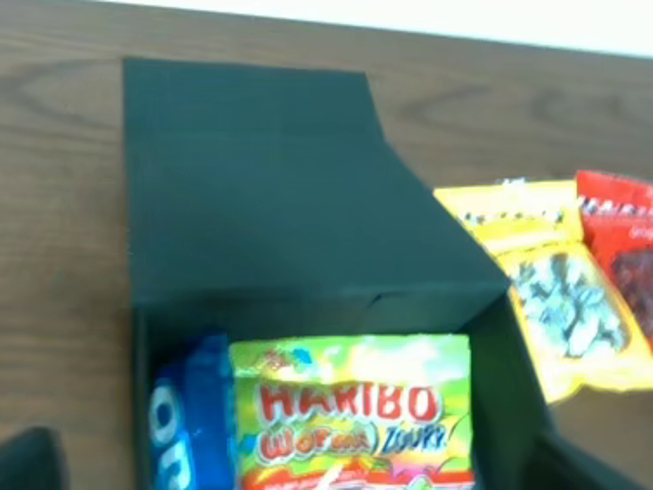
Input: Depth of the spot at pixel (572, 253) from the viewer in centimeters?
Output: 40.9 cm.
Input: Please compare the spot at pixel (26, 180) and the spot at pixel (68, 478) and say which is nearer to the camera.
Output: The spot at pixel (68, 478).
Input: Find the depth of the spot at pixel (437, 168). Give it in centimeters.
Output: 45.9 cm.
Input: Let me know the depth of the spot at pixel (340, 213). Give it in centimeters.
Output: 34.6 cm.
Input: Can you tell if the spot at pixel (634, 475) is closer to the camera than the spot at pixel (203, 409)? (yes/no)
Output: No.
